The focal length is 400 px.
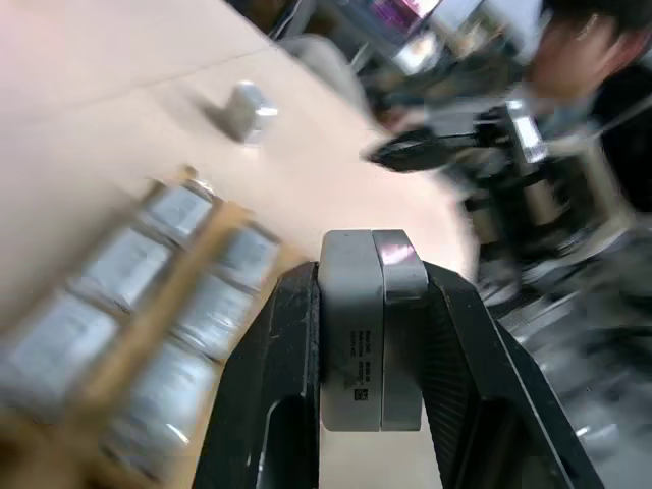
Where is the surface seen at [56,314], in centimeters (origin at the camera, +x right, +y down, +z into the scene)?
(-10.4, 2.6, 15.5)

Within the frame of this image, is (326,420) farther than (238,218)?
No

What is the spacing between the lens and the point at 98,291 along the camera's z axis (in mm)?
166

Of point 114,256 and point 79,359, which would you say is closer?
point 79,359

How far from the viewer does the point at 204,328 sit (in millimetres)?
180

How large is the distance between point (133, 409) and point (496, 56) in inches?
40.77

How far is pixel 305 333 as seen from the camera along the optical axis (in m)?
0.066

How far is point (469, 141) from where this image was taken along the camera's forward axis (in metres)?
0.170

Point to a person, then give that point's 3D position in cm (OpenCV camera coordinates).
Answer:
(591,62), at (54.3, -37.8, 80.9)

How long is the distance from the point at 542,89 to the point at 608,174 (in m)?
0.858

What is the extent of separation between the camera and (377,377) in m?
0.081

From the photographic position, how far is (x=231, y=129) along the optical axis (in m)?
0.394

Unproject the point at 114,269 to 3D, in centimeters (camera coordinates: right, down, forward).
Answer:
(-9.1, 0.9, 17.3)

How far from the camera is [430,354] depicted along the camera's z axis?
76 millimetres

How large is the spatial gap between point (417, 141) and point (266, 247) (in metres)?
0.113

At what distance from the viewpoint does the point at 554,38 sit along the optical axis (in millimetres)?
816

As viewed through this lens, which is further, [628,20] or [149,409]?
[628,20]

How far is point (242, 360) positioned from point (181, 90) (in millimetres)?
395
